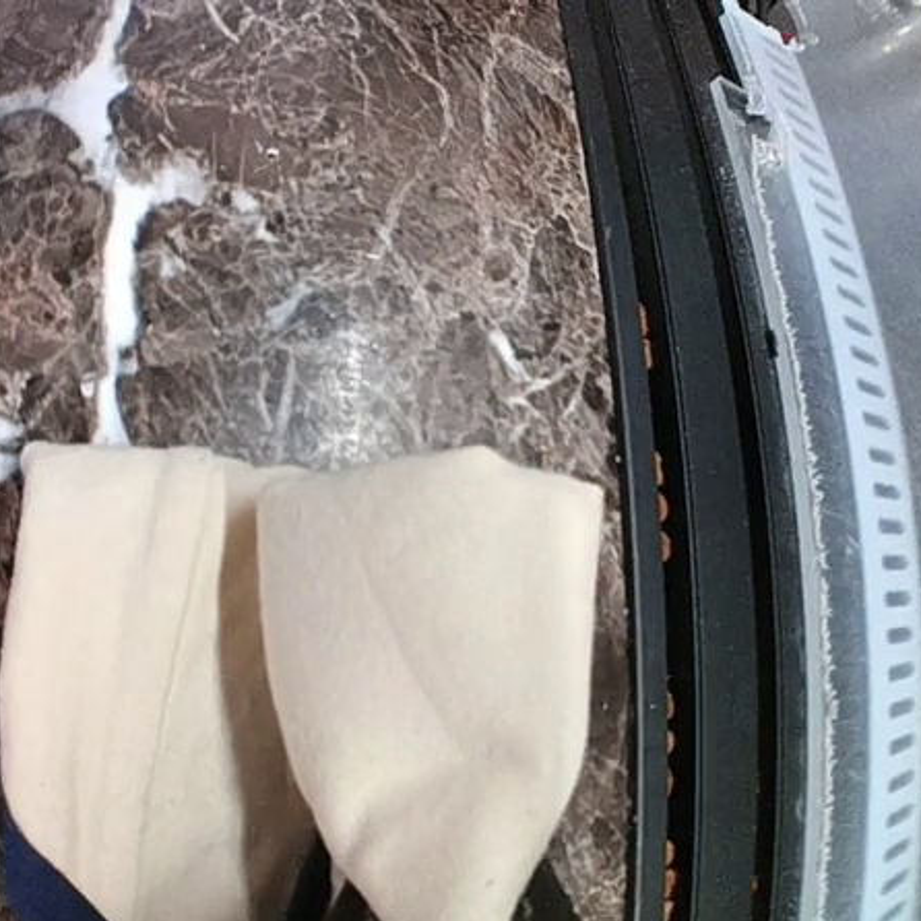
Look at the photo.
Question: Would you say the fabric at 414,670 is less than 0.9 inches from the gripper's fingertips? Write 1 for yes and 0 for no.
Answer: 0

